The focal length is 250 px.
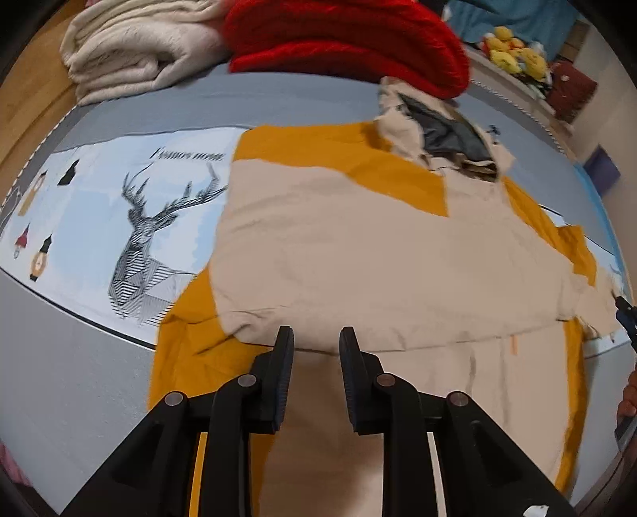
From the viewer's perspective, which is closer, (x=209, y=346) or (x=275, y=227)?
(x=209, y=346)

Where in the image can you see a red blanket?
[346, 43]

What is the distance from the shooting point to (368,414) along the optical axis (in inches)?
2.54

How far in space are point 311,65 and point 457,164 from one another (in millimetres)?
375

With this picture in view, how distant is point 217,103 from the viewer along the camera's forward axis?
34.6cm

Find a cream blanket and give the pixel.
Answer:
(135, 52)

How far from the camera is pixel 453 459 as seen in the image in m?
0.044

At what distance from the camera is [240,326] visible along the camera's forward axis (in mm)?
182

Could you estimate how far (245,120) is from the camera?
0.326 metres

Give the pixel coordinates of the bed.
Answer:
(79, 358)

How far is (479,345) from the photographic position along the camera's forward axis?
208 mm

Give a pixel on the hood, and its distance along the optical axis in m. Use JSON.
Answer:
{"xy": [446, 135], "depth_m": 0.300}

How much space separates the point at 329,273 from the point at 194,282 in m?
0.117

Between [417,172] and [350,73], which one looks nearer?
[417,172]

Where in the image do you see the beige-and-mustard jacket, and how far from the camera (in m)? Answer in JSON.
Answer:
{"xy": [378, 254], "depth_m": 0.223}

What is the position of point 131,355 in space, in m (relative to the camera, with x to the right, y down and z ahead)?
(-0.182, 0.084, 0.179)

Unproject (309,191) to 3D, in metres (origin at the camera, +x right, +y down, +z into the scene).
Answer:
(-0.007, -0.076, 0.228)

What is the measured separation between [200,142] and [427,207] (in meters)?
0.327

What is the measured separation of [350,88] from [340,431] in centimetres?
56.5

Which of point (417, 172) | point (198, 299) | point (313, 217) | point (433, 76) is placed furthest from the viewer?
point (433, 76)

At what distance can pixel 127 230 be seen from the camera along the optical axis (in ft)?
0.755

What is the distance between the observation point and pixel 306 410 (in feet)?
0.550
